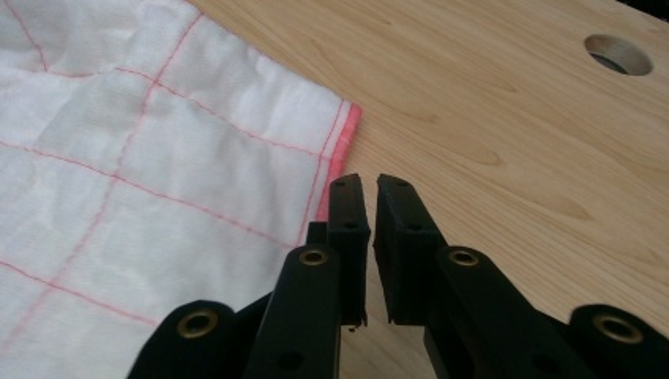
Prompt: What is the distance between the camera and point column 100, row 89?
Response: Roughly 18.3cm.

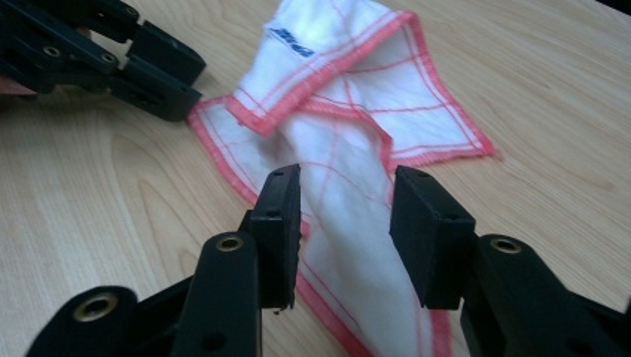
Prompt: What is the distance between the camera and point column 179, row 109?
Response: Roughly 18.8cm.

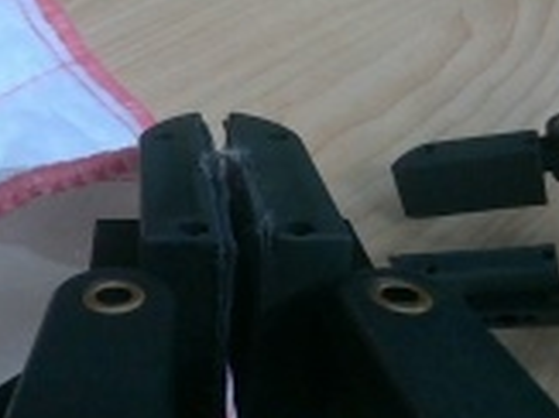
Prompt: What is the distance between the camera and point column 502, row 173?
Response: Roughly 23.0cm.

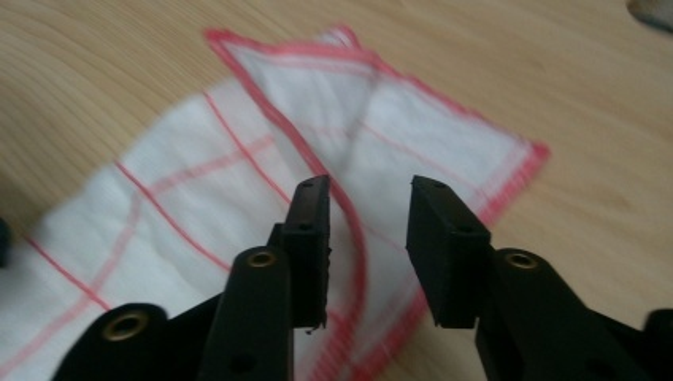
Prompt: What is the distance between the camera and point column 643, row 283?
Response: Roughly 13.8cm.

